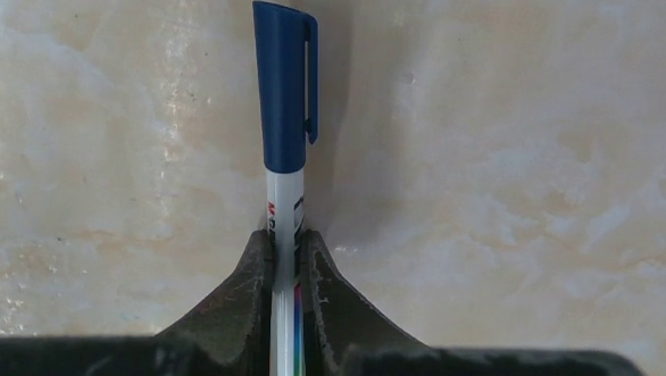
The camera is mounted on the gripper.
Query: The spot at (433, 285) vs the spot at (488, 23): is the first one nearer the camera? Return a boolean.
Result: false
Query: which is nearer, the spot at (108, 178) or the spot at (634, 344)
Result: the spot at (108, 178)
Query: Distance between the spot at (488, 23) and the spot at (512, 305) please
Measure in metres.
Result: 0.089 m
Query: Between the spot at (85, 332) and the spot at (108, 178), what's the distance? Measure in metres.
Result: 0.060 m
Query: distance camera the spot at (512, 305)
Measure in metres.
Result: 0.163 m
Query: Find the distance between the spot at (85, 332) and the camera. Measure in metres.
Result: 0.165 m
